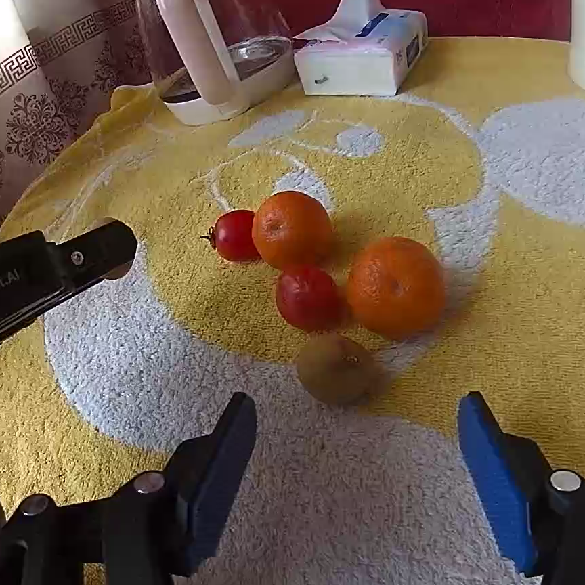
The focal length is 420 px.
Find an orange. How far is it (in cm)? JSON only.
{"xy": [397, 282], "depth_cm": 15.6}
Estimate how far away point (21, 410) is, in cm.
18.4
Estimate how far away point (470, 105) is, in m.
0.293
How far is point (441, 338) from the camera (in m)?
0.171
